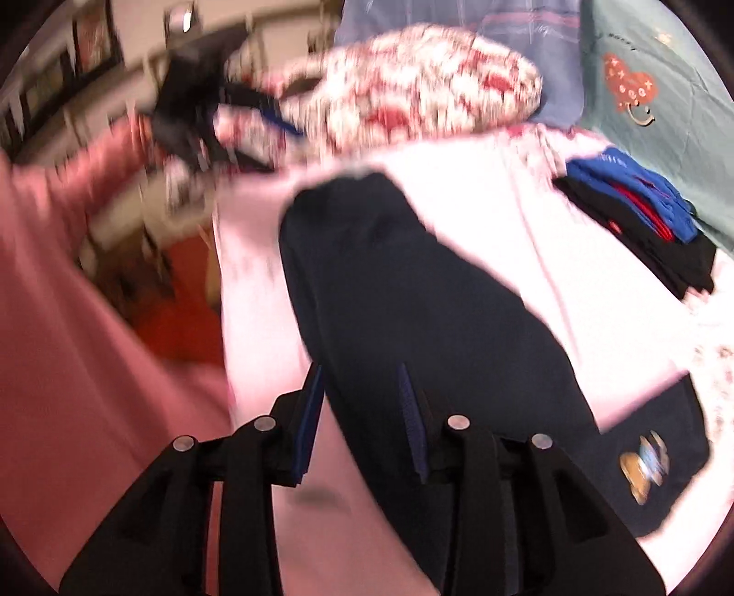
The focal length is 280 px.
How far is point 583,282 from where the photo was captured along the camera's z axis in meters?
0.241

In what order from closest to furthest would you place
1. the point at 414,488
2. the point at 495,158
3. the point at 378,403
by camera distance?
1. the point at 414,488
2. the point at 378,403
3. the point at 495,158

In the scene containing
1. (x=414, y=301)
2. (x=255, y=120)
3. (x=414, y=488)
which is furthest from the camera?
(x=255, y=120)

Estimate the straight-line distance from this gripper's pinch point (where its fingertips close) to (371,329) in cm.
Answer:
8.9

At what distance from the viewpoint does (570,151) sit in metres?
0.405

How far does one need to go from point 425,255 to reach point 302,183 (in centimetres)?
25.6

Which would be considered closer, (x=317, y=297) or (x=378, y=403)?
(x=378, y=403)

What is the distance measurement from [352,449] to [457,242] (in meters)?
0.239

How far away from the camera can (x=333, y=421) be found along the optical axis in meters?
0.173

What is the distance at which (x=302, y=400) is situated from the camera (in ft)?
0.289

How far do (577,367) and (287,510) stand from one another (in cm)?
24.9

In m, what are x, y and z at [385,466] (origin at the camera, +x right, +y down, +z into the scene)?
(0.013, 0.101, 0.148)

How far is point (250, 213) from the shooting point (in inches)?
13.82

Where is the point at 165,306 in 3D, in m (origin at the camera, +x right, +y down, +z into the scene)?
(-1.121, 0.046, 1.309)

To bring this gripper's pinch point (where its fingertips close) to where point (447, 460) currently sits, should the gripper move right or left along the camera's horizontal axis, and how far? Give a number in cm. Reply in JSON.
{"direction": "right", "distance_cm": 2.2}

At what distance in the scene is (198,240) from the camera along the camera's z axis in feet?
5.436

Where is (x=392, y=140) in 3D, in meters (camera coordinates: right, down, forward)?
(0.053, -0.289, 0.456)

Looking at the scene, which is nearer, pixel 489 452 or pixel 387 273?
pixel 489 452

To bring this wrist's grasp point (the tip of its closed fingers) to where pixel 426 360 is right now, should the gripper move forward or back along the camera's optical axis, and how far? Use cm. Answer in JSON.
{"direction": "forward", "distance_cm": 6.6}

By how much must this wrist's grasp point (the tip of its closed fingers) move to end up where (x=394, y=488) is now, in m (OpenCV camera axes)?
(0.017, 0.076, 0.009)

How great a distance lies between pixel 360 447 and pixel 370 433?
11mm

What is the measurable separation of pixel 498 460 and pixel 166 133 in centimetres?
30.4

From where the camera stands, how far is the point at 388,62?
0.490 metres

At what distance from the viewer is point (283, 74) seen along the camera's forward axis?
515 mm

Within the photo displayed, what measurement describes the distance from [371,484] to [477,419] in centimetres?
8.0

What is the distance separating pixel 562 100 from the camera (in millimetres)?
402
